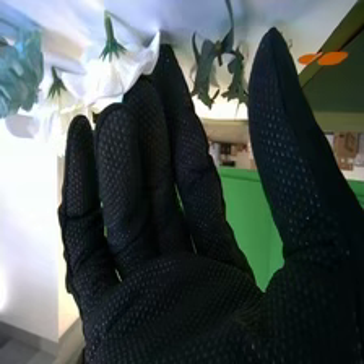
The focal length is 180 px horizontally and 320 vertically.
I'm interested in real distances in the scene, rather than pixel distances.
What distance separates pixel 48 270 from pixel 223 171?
296.1 centimetres

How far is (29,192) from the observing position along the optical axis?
2.638m

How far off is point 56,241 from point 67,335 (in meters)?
0.893

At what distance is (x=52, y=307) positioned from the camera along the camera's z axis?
272.3cm

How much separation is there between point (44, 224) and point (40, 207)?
0.527ft

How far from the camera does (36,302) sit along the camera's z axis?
2.763 meters

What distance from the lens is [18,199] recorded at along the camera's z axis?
2654mm

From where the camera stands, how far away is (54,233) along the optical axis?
2.654 m

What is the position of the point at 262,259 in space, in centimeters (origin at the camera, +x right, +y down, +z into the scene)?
(36.0, 20.2, 83.7)

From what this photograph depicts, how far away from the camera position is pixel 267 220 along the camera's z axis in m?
0.833

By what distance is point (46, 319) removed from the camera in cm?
275.3

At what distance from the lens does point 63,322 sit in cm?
280.3

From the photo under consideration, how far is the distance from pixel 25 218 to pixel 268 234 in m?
3.284

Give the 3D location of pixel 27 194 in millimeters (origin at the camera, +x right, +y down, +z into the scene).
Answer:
(-2276, 110, 2642)

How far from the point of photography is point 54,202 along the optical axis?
2633mm

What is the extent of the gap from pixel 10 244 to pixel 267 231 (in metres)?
3.570

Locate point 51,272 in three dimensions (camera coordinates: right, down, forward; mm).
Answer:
(-1959, 762, 2693)
